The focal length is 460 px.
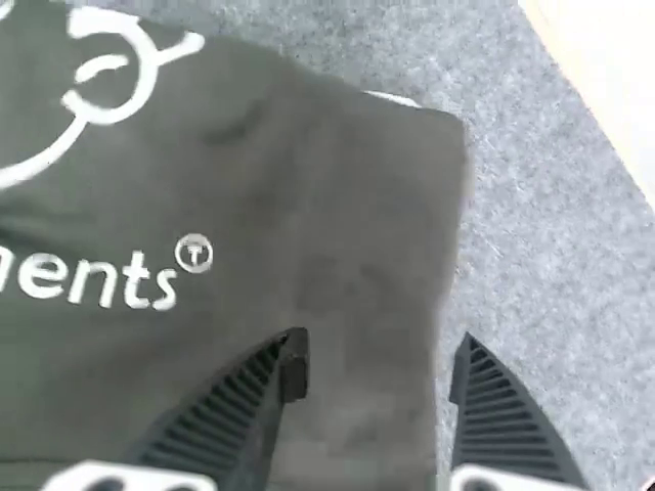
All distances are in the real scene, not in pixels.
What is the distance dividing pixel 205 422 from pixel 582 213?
0.200 m

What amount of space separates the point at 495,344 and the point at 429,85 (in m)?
0.120

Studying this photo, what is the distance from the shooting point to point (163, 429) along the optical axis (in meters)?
0.084

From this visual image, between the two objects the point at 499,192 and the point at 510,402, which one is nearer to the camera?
the point at 510,402

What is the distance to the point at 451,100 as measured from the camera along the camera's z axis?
0.209m

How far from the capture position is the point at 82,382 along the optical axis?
0.130 meters

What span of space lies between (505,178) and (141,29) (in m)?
0.160

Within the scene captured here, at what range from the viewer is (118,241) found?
13.4 centimetres

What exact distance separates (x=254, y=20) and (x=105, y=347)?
0.449 ft

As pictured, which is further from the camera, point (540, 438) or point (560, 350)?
point (560, 350)

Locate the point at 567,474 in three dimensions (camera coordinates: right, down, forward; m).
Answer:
(0.037, 0.037, 0.075)

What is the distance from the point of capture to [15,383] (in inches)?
4.93

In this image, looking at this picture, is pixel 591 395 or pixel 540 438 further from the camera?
pixel 591 395

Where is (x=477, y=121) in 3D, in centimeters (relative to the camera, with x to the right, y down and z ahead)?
(6.4, -5.7, 21.2)

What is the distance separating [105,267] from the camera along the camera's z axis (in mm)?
134

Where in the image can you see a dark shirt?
[257,205]

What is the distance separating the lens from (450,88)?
210 mm

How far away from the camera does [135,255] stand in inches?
5.35
